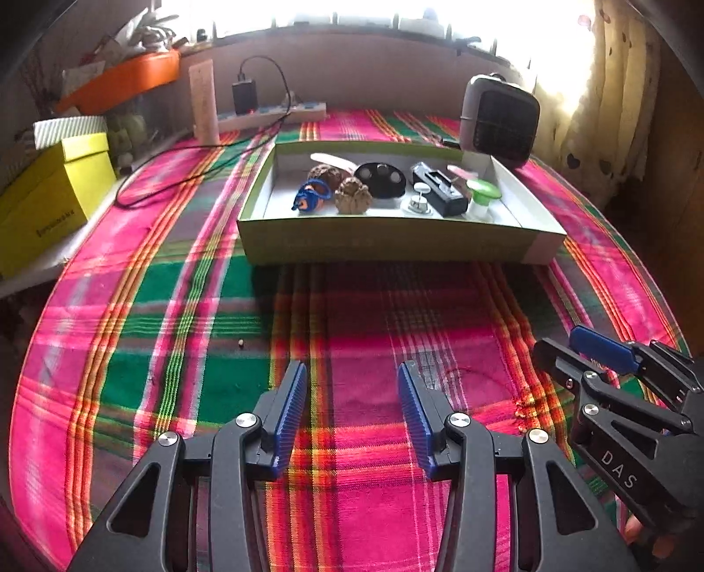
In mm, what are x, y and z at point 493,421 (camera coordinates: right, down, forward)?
(71, 61, 113)

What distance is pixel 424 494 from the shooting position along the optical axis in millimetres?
92

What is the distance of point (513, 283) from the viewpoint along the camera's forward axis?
0.174 m

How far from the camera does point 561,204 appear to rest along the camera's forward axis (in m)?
0.281

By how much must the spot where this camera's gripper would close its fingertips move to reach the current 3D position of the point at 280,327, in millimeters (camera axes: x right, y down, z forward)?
(-39, -19, 14)

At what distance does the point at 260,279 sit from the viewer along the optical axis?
0.165 m

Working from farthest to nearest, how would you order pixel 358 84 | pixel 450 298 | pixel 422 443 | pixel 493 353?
pixel 358 84 > pixel 450 298 > pixel 493 353 > pixel 422 443

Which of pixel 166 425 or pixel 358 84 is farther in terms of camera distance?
pixel 358 84

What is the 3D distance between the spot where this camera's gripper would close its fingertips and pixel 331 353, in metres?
0.014

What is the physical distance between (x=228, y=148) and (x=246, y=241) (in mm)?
281

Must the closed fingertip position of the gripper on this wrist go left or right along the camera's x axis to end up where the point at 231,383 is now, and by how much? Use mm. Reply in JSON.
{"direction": "left", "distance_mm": 60}

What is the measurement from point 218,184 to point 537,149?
2.763 ft

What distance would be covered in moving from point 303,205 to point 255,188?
0.040 m

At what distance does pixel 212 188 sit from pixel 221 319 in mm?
177

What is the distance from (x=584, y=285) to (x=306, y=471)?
0.851 ft

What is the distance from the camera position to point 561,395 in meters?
0.118

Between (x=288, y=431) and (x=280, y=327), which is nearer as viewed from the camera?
(x=288, y=431)

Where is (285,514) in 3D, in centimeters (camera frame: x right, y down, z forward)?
(-2.8, 9.0, 8.4)

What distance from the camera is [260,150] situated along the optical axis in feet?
1.016

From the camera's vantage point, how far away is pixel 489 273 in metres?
0.177

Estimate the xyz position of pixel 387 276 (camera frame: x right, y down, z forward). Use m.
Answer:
(0.023, -0.014, 0.171)

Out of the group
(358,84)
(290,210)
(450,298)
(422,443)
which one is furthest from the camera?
(358,84)

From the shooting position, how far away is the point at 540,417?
0.112m

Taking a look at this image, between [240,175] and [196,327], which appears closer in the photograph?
[196,327]

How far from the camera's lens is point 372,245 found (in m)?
0.162

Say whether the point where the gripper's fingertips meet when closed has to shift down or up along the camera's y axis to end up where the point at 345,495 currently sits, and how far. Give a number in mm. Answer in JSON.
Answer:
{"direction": "down", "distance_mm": 48}

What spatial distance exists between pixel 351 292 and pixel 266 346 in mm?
58
